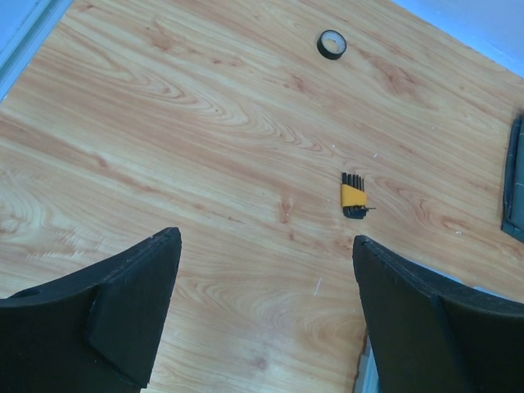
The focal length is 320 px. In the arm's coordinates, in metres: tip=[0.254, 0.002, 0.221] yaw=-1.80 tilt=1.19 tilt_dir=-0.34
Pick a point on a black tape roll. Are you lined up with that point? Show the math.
Black tape roll: pixel (332, 45)
Spot straight below the gripper: (211, 271)
Offset right in the image ≈ 0.149 m
Offset up in the image ≈ 0.330 m
Image right, in the arm's axes = (cos(yaw), sin(yaw)) = (cos(-1.80), sin(-1.80)) = (-0.227, -0.974)
Image up, in the arm's axes = (-sin(yaw), cos(yaw)) = (0.974, -0.227)
Move = offset right × image right + offset up × image up = 0.149 × (-0.227, -0.974) + 0.330 × (0.974, -0.227) = (0.288, -0.220) m
Goal = tip + move = (0.254, 0.002) + (0.288, -0.220) = (0.542, -0.218) m
Length of the move = √(0.288² + (-0.220)²) = 0.362 m
Lined up (within 0.02 m)? 0.362 ≥ 0.02, so no
